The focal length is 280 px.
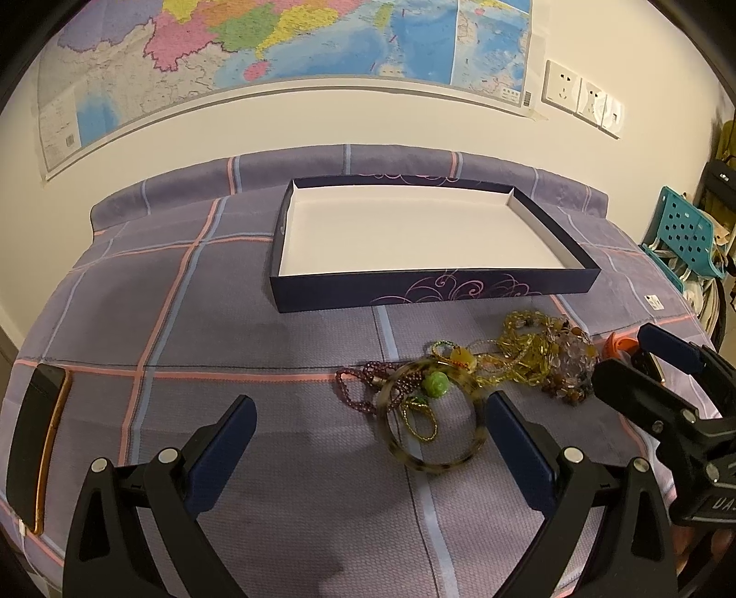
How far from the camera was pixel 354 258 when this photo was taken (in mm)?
236

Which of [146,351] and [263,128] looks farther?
[263,128]

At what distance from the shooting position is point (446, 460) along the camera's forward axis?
0.128 meters

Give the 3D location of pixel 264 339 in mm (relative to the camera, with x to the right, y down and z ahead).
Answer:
(-68, 14, 174)

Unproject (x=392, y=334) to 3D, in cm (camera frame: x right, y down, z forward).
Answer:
(1.6, 1.1, 18.4)

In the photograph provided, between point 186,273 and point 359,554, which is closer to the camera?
point 359,554

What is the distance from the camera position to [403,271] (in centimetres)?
18.0

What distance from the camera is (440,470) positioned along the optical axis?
0.408 ft

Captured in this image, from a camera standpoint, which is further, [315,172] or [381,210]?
[315,172]

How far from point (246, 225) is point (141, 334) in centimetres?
15.7

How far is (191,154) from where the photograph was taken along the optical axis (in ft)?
1.048

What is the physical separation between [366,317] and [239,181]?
317 millimetres

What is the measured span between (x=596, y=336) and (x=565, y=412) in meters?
0.098

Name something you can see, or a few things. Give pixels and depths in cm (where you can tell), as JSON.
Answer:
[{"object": "tortoiseshell bangle", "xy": [433, 465]}, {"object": "purple plaid bedspread", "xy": [230, 322], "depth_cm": 18.1}, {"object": "shallow navy box lid", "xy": [350, 295], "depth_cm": 18.8}, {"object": "yellow bead necklace", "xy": [520, 359]}, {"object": "maroon bead string", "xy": [354, 391]}]

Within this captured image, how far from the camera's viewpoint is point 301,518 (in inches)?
4.10

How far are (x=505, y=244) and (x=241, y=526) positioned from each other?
323mm

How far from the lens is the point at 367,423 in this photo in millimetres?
141

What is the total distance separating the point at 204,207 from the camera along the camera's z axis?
0.297m
